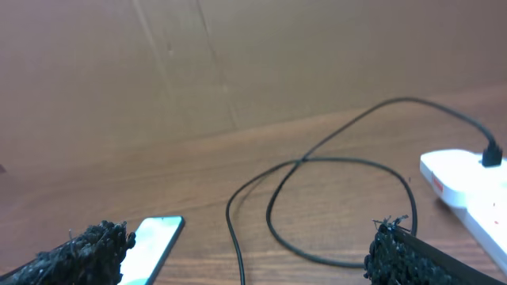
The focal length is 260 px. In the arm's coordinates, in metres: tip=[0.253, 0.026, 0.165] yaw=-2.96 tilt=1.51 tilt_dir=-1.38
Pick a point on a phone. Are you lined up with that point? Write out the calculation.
Phone: at (157, 232)
Spot straight below the gripper: below the picture
Offset right in the picture ~ -0.190 m
Offset up in the picture ~ 0.204 m
Picture right, in the arm's axes = (cos(yaw), sin(yaw)) = (cos(-2.96), sin(-2.96)) = (-0.984, -0.181)
Picture up, in the arm's axes = (-sin(yaw), cos(yaw)) = (0.181, -0.984)
Move = offset right * picture right + offset up * picture up = -0.190 * (-0.984, -0.181) + 0.204 * (0.181, -0.984) = (0.224, -0.166) m
New position = tip + move = (0.253, 0.026) + (0.224, -0.166) = (0.477, -0.140) m
Length of the move = sqrt(0.224**2 + (-0.166)**2) = 0.279 m
Lined up (within 0.02 m)? 0.279 >= 0.02, so no
